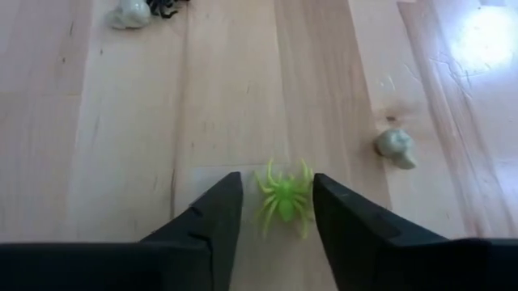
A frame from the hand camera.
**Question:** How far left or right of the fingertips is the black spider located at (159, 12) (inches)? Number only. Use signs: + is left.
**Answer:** +2.3

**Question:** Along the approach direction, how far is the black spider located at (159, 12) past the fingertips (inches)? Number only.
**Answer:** 1.8

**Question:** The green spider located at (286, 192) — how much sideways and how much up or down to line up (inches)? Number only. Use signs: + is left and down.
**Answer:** (-0.1, +0.1)

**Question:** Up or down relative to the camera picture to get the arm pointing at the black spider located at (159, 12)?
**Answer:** up

